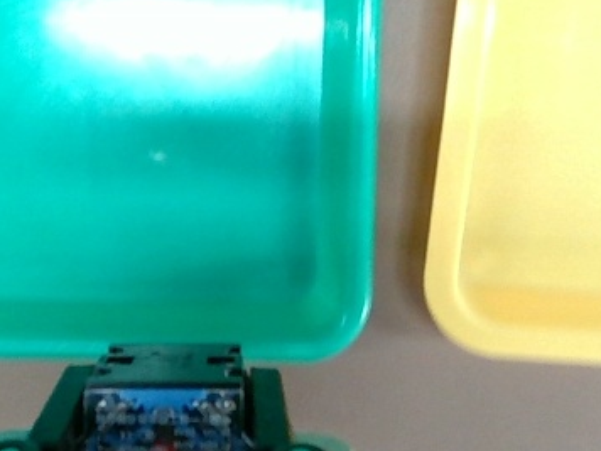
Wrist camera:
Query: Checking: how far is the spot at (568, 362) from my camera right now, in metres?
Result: 0.340 m
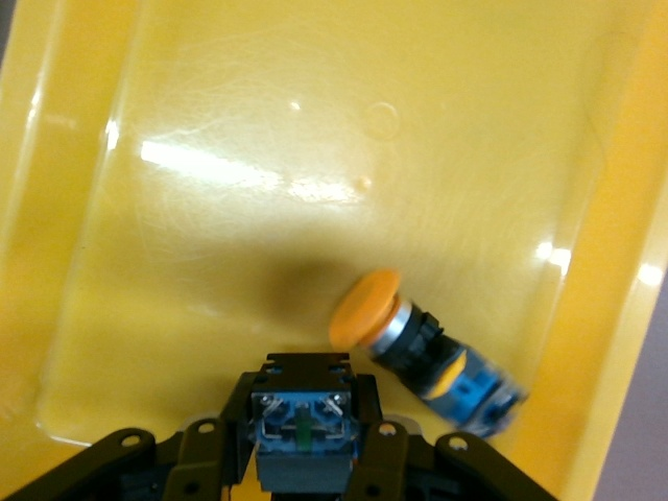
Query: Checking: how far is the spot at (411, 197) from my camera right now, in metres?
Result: 0.182 m
